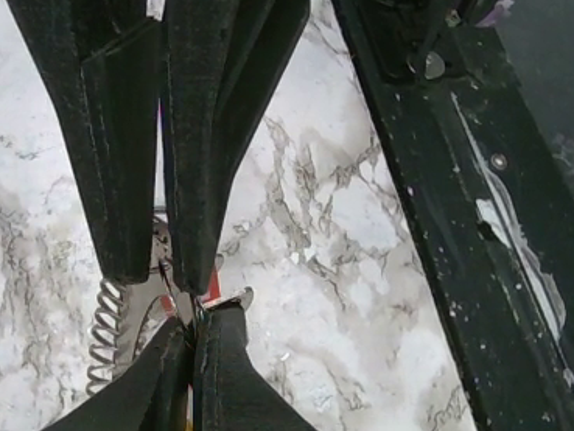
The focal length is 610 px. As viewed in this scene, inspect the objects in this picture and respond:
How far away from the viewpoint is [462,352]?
385mm

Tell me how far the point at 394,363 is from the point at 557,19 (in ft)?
1.20

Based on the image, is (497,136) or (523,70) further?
(523,70)

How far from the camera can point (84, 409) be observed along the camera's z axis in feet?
0.28

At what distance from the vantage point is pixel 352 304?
0.39 m

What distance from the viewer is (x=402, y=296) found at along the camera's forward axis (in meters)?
0.40

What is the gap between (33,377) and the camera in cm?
32.3

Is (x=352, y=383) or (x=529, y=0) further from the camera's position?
(x=529, y=0)

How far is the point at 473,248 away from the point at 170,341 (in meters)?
0.34

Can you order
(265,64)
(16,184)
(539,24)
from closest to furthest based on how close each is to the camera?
(265,64), (16,184), (539,24)

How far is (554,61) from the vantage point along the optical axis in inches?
21.13

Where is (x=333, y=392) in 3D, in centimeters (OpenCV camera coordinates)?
(2.7, 10.3, 35.3)

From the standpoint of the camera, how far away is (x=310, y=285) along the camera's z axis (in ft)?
1.27

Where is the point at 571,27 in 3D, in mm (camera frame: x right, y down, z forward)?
(245, -162, 564)

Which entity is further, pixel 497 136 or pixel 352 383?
pixel 497 136

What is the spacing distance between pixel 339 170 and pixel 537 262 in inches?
5.76

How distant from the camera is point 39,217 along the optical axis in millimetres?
373

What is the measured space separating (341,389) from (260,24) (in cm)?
26.9

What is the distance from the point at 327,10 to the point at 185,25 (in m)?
0.44

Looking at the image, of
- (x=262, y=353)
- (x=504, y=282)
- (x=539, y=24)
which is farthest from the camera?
(x=539, y=24)

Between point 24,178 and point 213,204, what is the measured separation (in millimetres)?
302

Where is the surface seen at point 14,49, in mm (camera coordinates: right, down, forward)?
(-201, -123, 439)

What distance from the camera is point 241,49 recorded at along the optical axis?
0.422ft
